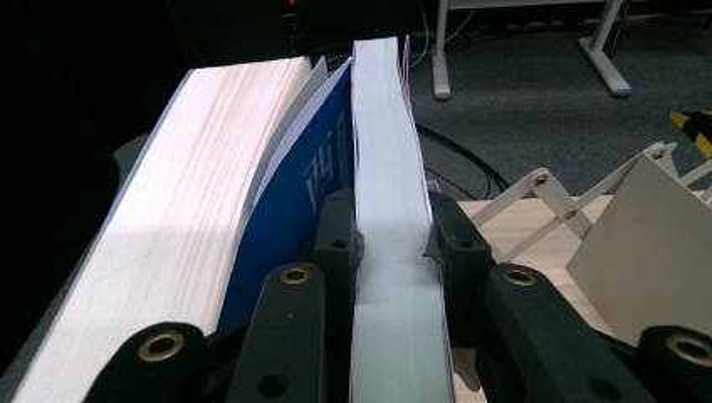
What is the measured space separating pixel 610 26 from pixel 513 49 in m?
0.419

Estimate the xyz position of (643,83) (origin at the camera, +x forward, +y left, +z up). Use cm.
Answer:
(156.1, -124.5, 51.3)

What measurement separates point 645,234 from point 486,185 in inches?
41.90

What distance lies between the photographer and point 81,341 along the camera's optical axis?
7.1cm

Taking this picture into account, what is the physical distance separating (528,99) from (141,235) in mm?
1744

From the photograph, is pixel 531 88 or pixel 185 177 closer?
pixel 185 177

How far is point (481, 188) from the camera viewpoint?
124.6cm

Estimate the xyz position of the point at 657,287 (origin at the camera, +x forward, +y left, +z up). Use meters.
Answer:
(0.227, -0.189, -0.054)

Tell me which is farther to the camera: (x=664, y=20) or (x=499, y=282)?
(x=664, y=20)

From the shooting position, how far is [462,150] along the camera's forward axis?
1387mm

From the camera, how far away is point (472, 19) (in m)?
2.040

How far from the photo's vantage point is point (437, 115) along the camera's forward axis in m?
1.564

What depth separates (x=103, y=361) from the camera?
0.064m

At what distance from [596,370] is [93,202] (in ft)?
4.414

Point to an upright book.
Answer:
(387, 168)

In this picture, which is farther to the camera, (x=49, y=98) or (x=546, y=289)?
(x=49, y=98)

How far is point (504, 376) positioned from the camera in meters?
0.064

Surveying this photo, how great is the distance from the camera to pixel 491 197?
121.4 centimetres
